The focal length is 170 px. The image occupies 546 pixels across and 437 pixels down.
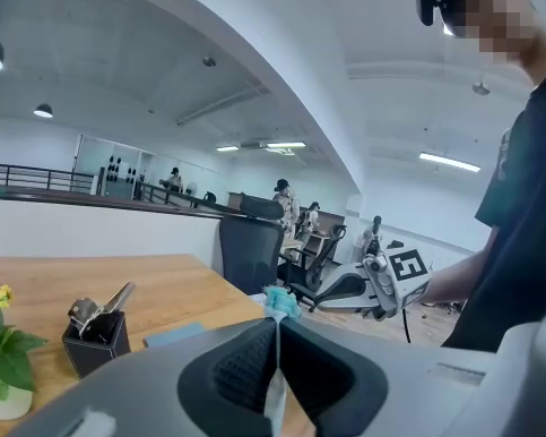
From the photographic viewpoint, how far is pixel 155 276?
0.55 metres

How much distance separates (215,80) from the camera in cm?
300.5

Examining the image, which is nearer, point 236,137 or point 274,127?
point 274,127

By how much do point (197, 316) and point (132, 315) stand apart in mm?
180

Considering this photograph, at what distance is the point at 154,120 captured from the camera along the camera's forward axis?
4643 mm

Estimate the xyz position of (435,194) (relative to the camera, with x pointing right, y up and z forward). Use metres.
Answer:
(4.033, 0.693, 3.256)

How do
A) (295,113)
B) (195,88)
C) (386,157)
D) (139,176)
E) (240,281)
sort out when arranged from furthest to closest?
(139,176) → (386,157) → (195,88) → (295,113) → (240,281)

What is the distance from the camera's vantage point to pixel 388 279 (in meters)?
0.24

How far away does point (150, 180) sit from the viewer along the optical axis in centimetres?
495.0

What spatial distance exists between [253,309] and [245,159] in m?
5.91

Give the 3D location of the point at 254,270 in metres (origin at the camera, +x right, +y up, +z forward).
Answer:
(-0.127, -0.355, 1.142)

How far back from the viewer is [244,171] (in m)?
5.80

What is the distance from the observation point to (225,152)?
19.745 ft

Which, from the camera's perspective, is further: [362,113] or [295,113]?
[362,113]

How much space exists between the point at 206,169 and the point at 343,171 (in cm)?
472.8

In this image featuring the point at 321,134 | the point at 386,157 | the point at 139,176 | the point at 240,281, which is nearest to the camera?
the point at 240,281

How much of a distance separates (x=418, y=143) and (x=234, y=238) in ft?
13.53

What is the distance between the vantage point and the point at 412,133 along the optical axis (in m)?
2.63

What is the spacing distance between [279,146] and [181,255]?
442.2cm

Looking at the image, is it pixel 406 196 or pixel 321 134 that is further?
pixel 406 196

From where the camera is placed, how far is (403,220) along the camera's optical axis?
11.895 feet

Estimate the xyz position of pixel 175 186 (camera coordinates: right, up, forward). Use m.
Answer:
(-2.795, 0.960, 4.569)

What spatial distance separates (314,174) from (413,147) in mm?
2702
